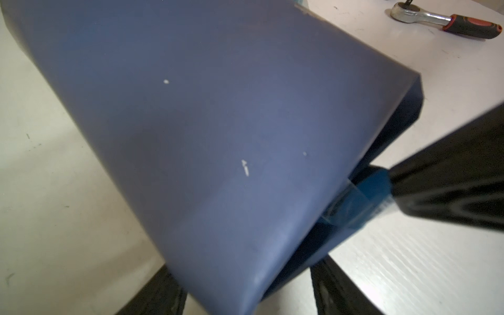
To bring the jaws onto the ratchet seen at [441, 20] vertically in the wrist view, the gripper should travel 14 cm up.
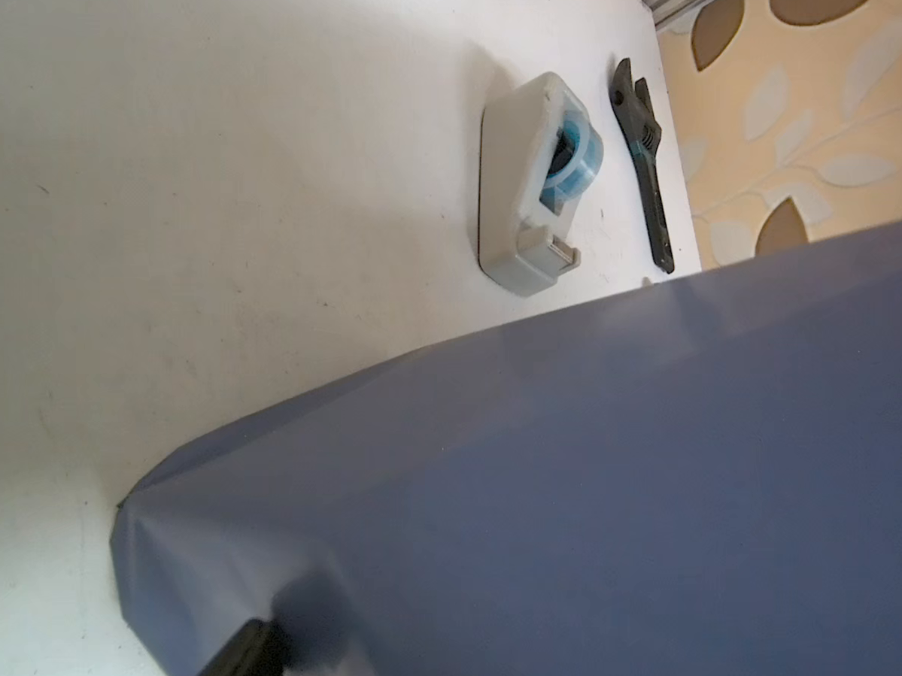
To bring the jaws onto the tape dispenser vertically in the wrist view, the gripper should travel 4 cm up.
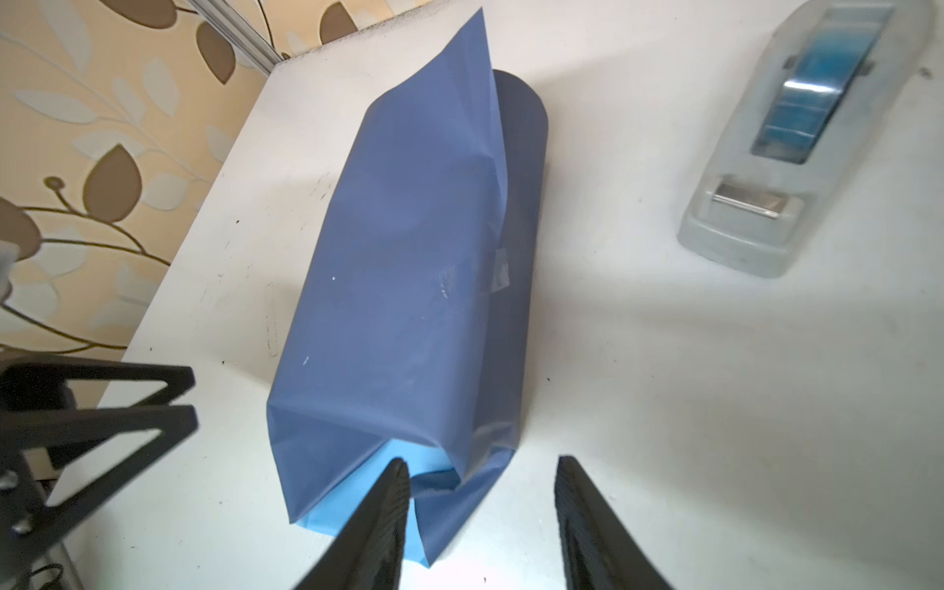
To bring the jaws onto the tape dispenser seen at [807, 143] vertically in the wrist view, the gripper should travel 8 cm up.
